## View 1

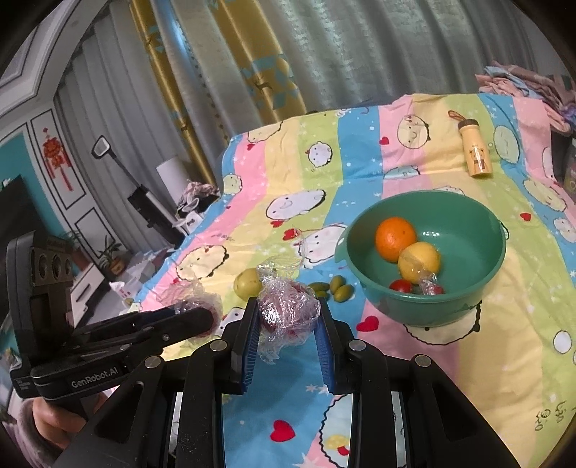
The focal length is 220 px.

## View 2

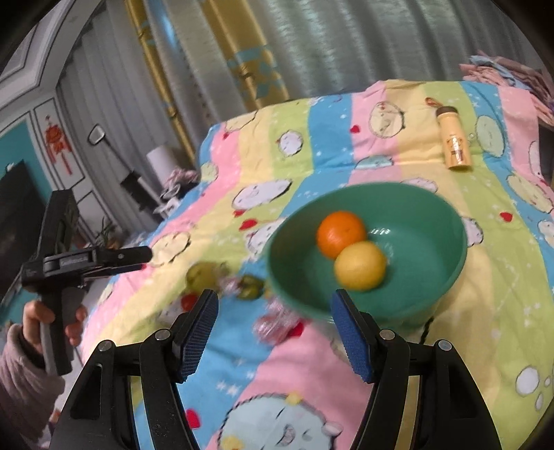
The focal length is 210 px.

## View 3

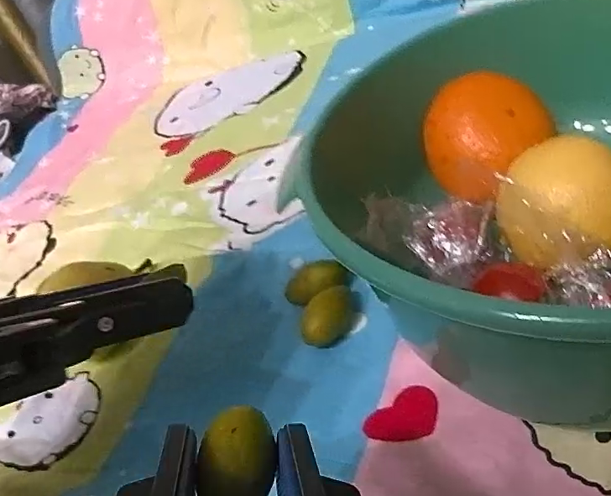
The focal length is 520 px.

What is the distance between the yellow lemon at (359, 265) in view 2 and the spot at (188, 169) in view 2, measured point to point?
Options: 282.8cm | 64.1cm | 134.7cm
134.7cm

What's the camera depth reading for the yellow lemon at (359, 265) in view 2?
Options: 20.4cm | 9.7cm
20.4cm

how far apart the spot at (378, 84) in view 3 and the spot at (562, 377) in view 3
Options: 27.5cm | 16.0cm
16.0cm

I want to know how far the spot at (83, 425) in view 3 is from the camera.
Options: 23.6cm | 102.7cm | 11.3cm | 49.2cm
23.6cm

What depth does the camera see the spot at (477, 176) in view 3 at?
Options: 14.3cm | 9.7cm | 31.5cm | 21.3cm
21.3cm

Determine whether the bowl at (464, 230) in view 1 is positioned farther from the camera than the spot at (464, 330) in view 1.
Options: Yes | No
Yes

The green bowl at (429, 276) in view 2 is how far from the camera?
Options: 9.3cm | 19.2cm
19.2cm

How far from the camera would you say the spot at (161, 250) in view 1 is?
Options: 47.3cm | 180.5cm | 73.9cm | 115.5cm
180.5cm

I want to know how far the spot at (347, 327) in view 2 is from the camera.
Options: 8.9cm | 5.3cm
8.9cm

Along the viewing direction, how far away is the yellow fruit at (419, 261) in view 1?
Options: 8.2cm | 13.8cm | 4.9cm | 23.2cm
23.2cm

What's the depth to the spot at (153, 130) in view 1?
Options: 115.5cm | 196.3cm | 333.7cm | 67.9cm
115.5cm

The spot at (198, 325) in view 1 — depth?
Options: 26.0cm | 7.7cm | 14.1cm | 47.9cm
14.1cm

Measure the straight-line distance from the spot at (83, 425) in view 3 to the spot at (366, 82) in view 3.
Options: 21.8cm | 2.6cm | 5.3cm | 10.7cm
21.8cm

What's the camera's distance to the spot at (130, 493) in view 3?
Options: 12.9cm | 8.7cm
8.7cm

